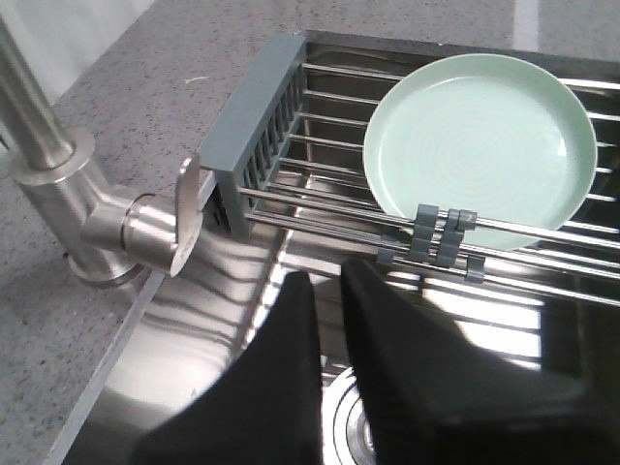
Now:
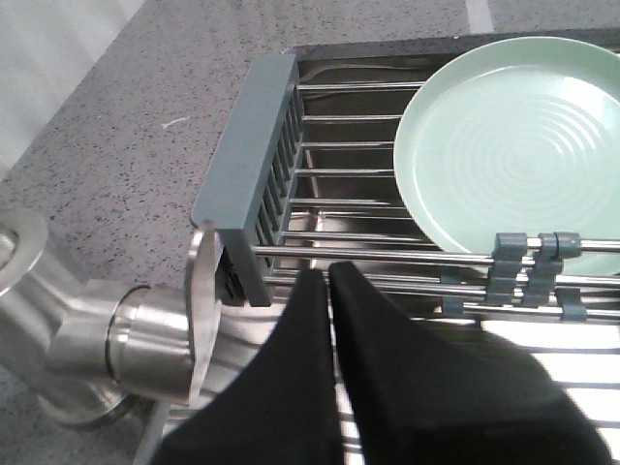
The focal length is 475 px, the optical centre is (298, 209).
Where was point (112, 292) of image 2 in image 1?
[130, 193]
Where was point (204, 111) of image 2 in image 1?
[221, 74]
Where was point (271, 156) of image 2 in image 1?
[267, 119]
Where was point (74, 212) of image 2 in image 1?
[107, 139]
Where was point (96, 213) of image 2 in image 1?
[124, 142]
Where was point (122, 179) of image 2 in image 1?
[147, 119]
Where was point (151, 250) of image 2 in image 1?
[161, 176]
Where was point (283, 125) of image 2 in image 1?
[283, 95]
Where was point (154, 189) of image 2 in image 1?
[170, 131]
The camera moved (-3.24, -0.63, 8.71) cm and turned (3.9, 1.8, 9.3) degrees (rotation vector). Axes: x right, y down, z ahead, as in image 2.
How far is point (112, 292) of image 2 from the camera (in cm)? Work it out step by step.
In image 1: (130, 193)
Lens distortion: small
With the camera's turn undone = (130, 193) rotated by (-3.9, -1.8, -9.3) degrees = (115, 254)
Shift in y = 254 − 292 = -38 px
Pixels from centre = 254 − 209 = 45 px
Depth = (focal length × move down − pixels from centre × move ahead) ÷ shift = (475 × (-0.63) − 45 × 8.71) ÷ (-38) = (-299.25 − 391.95) ÷ (-38) = -691.2 ÷ (-38) = 18.2 cm
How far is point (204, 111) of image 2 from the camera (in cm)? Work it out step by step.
In image 1: (221, 74)
Lens distortion: small
With the camera's turn undone = (221, 74) rotated by (-3.9, -1.8, -9.3) degrees = (189, 123)
Shift in x = 189 − 204 = -15 px
Pixels from centre = 189 − 298 = -109 px
Depth = (focal length × move right − pixels from centre × move ahead) ÷ shift = (475 × (-3.24) − (-109) × 8.71) ÷ (-15) = (-1539 − (-949.39)) ÷ (-15) = -589.61 ÷ (-15) = 39.3 cm
